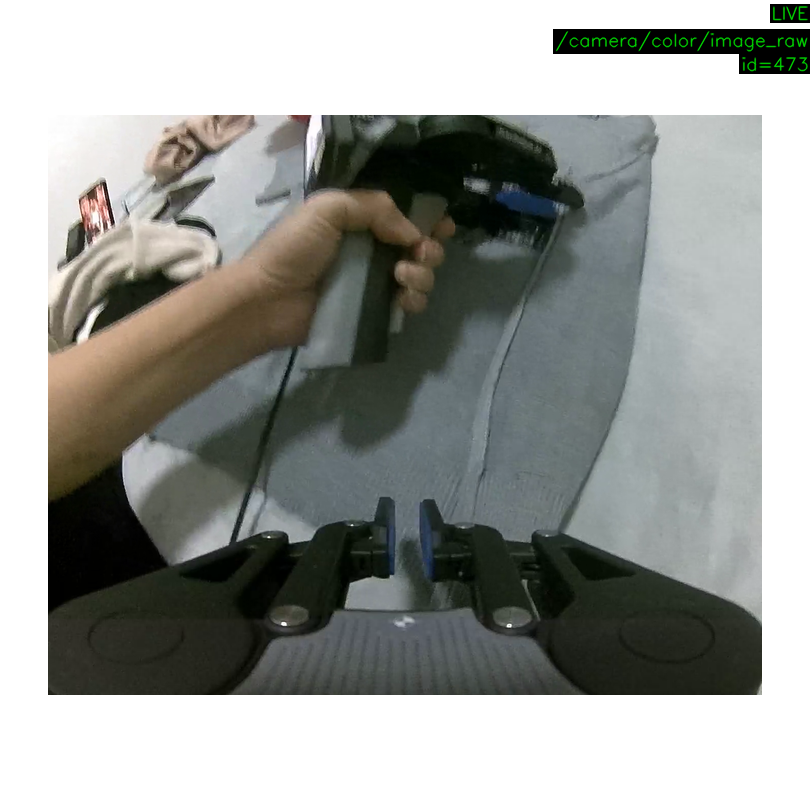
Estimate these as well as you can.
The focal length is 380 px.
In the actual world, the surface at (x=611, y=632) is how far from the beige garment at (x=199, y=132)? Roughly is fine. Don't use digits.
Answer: one thousand seventeen millimetres
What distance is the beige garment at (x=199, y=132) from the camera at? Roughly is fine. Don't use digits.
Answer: six hundred twelve millimetres
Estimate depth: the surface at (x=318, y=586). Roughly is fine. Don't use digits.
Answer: sixty-four millimetres
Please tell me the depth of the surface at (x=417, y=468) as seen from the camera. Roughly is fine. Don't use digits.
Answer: one hundred ninety-three millimetres
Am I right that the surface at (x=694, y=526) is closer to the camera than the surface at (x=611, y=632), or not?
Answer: no
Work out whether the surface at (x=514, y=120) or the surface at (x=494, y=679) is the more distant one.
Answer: the surface at (x=514, y=120)
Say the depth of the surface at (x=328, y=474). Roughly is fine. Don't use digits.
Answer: two hundred seven millimetres
